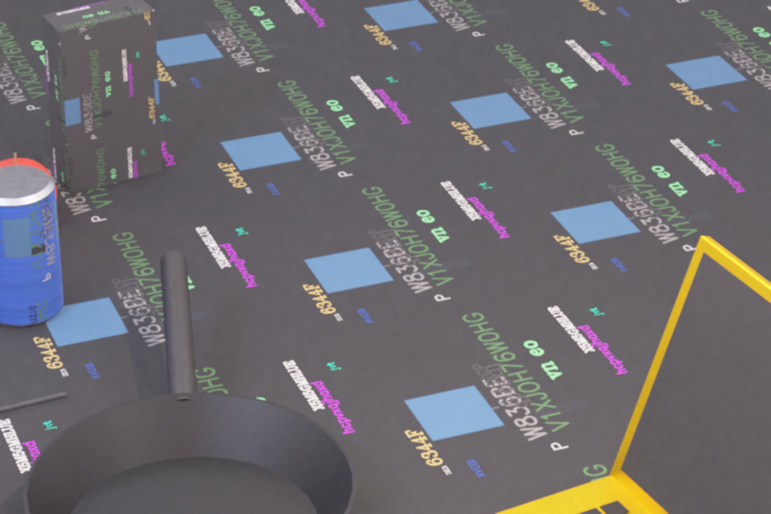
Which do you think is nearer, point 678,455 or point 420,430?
point 678,455

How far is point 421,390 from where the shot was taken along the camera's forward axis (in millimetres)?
1946

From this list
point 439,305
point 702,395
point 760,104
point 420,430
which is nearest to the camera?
point 702,395

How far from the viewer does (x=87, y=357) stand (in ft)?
6.51

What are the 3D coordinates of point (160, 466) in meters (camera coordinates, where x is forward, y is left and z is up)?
(1.848, 0.171, -0.159)

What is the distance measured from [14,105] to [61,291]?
39.3cm

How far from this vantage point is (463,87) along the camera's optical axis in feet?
7.92

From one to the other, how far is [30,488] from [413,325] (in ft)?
1.33

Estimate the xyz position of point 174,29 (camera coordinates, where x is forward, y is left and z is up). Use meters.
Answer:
(2.529, 0.219, 0.236)

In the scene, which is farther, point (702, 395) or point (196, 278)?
point (196, 278)

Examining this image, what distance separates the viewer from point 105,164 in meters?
2.23

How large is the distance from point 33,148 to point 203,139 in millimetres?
161

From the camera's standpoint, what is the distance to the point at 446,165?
2275 millimetres

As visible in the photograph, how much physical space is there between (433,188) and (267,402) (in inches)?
17.48

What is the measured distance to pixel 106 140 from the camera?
2.21 meters

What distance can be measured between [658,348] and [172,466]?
1.240 feet

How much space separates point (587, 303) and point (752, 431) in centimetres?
37.9

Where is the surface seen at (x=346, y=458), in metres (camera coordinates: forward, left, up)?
(1.787, 0.029, -0.148)

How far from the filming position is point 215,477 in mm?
1836

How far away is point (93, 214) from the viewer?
2192mm

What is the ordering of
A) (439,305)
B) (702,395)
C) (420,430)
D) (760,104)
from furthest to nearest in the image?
(760,104), (439,305), (420,430), (702,395)

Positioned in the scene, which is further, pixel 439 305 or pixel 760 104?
pixel 760 104

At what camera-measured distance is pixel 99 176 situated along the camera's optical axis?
2.23 meters
